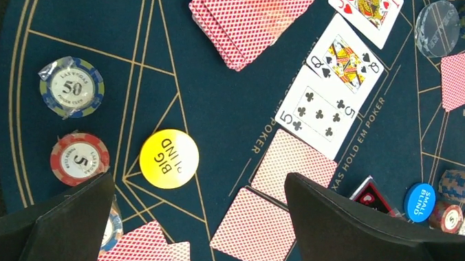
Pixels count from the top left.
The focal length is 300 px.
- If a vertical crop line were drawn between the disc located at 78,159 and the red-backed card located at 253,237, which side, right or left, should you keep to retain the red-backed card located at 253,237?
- Right
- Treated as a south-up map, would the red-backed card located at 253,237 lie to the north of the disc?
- Yes
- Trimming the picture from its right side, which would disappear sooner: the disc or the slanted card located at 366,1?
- The slanted card
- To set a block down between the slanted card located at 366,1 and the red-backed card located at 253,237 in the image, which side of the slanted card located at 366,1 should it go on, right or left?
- Left
